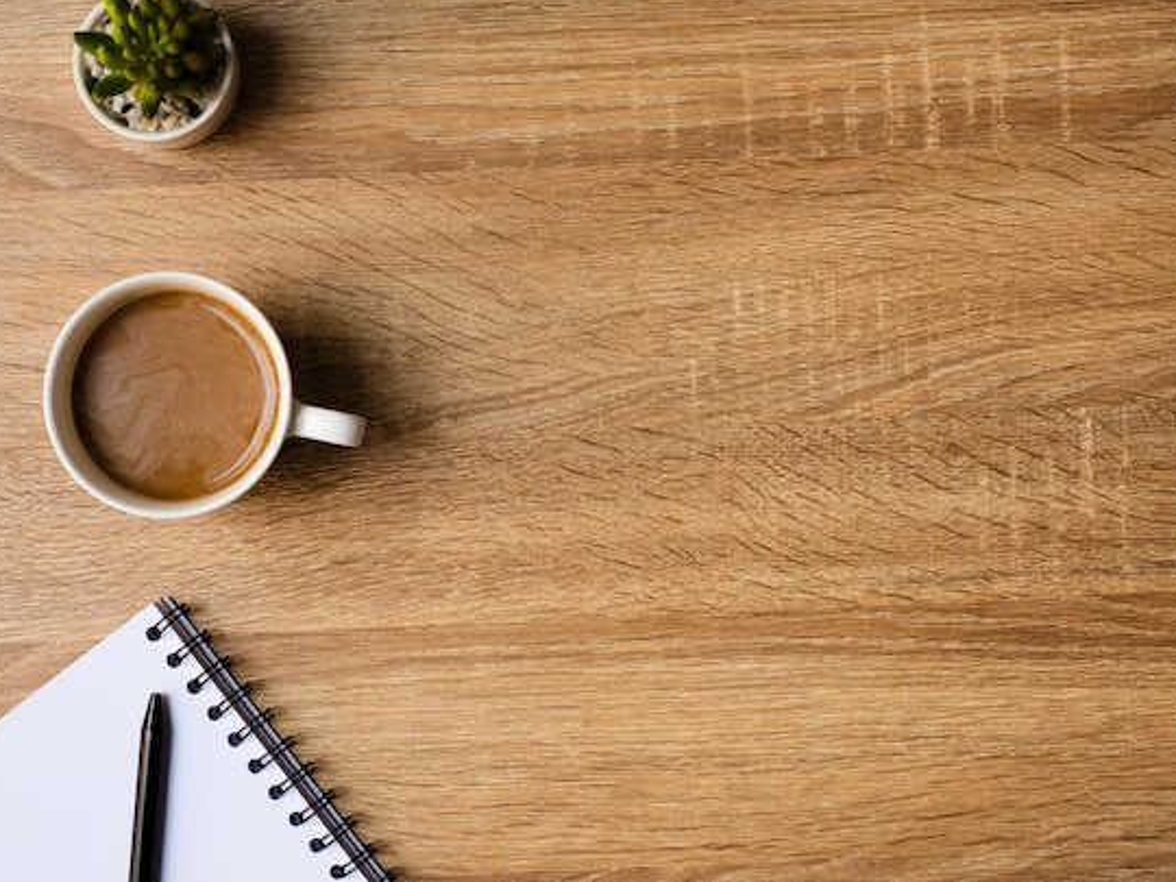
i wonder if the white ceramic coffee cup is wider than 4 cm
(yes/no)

Yes.

